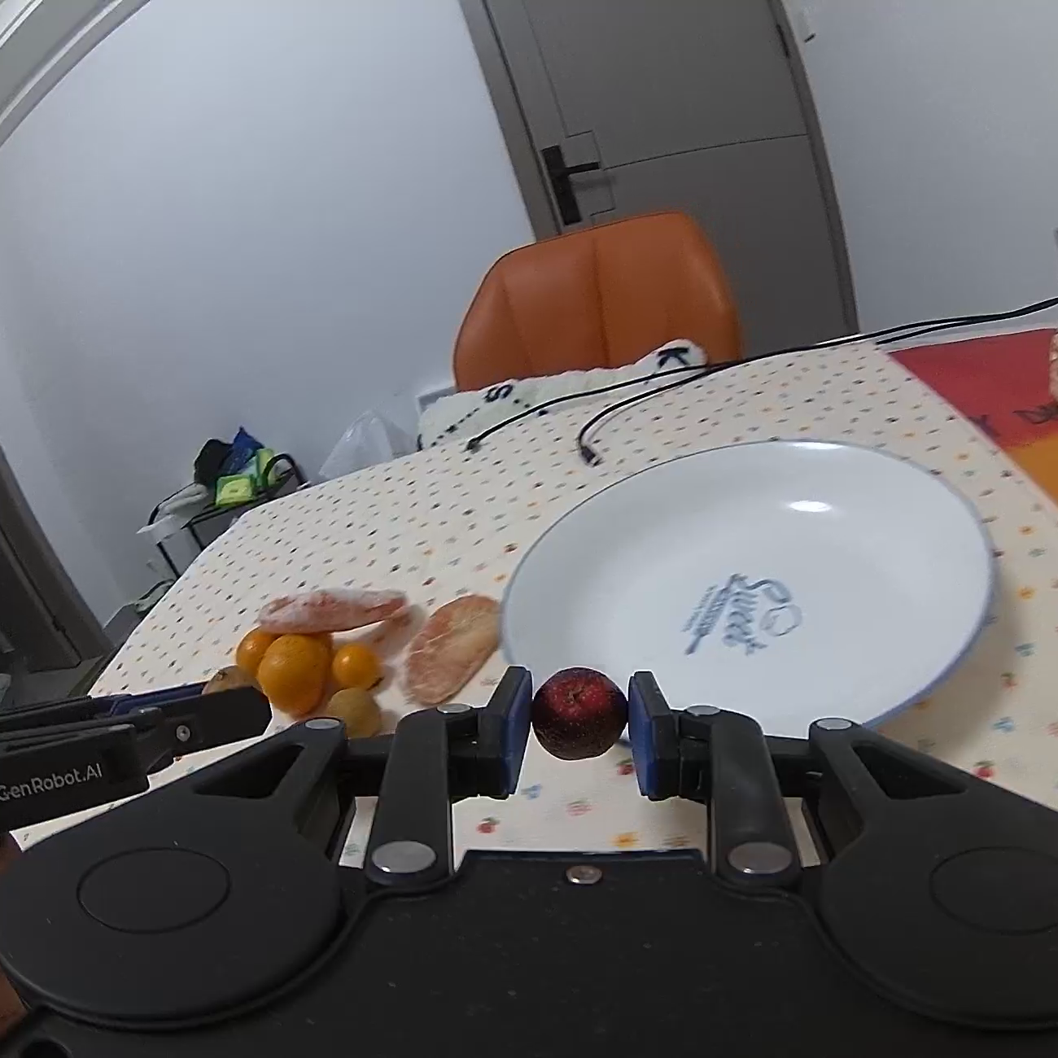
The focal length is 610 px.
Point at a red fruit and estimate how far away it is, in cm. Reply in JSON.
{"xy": [577, 710], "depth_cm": 12.5}
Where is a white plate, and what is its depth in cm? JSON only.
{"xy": [790, 585], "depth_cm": 26.6}
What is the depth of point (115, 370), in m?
1.719
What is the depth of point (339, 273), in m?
1.613
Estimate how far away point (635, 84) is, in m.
1.325
